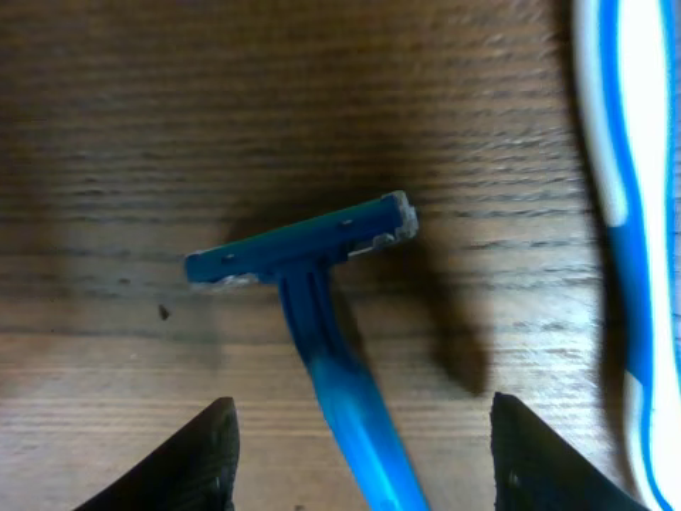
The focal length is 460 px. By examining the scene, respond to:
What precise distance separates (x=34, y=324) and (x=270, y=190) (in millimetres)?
69

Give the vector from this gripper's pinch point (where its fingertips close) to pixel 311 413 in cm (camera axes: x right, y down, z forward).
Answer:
(-1.0, 0.4, 1.7)

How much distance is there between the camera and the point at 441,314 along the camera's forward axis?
0.097 m

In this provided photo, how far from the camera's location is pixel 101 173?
0.093 m

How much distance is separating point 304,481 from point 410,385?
0.141 ft

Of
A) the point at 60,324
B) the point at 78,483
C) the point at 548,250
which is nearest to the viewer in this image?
the point at 548,250

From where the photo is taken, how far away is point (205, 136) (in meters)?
0.088

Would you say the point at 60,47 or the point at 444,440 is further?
the point at 444,440

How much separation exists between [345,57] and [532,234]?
0.048 metres

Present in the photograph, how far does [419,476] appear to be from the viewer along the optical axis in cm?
11.6

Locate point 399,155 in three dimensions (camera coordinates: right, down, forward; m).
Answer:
(0.011, -0.018, 0.085)

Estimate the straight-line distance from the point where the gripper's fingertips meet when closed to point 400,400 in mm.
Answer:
17

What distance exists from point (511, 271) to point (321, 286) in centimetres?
3.8

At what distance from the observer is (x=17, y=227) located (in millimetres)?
101

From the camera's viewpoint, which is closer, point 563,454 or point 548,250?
point 563,454

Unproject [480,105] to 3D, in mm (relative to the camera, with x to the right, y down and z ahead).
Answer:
(24, -26, 79)

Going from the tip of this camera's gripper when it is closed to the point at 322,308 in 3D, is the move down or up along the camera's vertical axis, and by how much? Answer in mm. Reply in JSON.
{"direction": "up", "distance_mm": 24}

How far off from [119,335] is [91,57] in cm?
6.1

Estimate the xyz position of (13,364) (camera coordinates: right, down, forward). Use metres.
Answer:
(-0.082, 0.027, 0.117)

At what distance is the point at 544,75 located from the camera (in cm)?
7.6

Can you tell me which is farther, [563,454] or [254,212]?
[254,212]

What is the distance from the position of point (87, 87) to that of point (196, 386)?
0.070 m

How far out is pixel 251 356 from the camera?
10.7 cm

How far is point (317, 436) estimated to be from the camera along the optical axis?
115 mm

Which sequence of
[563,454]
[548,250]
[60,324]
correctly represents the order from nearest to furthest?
[563,454]
[548,250]
[60,324]

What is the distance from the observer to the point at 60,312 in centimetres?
10.9

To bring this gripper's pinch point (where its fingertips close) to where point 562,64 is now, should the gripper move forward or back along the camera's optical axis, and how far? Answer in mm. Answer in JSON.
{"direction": "back", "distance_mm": 20}
